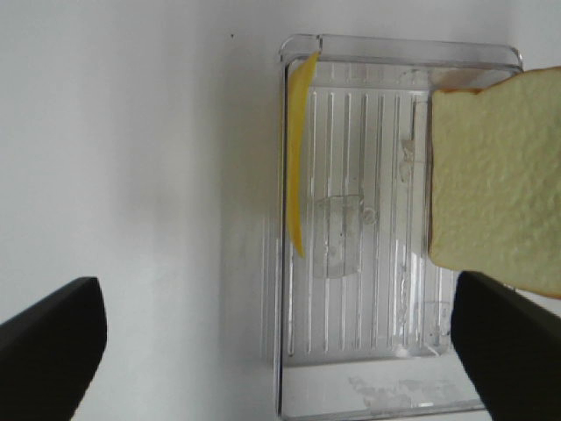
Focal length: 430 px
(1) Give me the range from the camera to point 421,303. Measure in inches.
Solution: 11.4 in
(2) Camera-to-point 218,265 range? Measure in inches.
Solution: 10.4 in
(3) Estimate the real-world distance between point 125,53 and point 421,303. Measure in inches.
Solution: 9.5 in
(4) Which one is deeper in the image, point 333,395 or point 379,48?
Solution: Point 333,395
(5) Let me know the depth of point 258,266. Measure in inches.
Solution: 10.5 in
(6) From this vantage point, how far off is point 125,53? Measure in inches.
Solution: 9.7 in
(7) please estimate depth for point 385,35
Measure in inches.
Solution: 10.8 in
